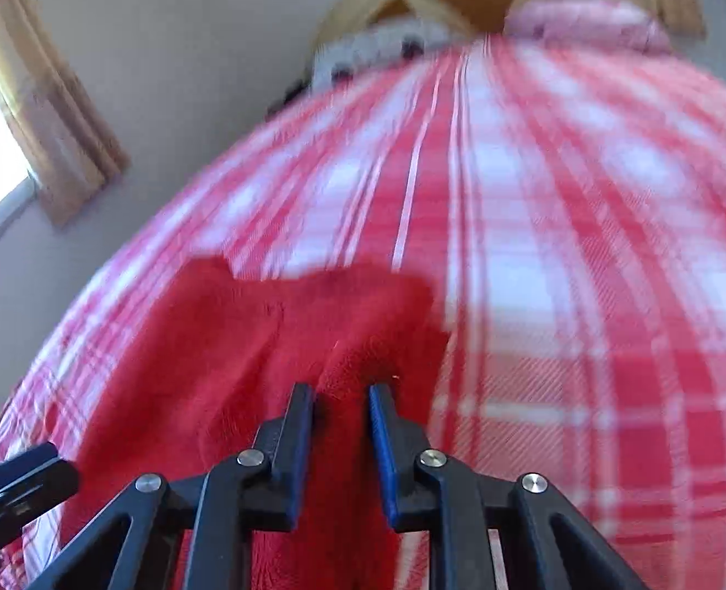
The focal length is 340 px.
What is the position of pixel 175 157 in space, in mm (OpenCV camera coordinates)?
(-879, -670, 1343)

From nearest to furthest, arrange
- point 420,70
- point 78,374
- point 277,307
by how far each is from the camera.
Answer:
point 277,307
point 78,374
point 420,70

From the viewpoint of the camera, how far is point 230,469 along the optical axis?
0.221 ft

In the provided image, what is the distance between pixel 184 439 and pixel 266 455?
7.3cm

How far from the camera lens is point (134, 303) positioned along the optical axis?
33.2 centimetres

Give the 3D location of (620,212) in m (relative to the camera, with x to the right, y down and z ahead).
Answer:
(0.191, -0.061, 0.191)

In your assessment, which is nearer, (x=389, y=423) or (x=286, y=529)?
(x=286, y=529)

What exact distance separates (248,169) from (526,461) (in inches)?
22.10

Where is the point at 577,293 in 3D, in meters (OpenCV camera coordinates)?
(0.120, -0.001, 0.162)

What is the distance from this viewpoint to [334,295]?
0.482 ft

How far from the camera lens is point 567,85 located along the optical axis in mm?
412

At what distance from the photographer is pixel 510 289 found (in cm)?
18.1

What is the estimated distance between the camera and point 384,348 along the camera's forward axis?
4.77 inches

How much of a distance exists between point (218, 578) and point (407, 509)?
0.135 ft

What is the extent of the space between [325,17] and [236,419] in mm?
1824

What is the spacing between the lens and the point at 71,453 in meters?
0.189

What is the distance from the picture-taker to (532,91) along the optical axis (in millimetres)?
419

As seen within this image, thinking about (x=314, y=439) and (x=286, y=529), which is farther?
(x=314, y=439)

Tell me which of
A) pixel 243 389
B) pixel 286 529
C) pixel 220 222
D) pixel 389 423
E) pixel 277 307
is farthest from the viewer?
pixel 220 222

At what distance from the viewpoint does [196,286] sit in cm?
19.2

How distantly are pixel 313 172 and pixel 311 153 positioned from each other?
87mm

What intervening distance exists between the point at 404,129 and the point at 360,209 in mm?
193

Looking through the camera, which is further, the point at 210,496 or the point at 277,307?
the point at 277,307
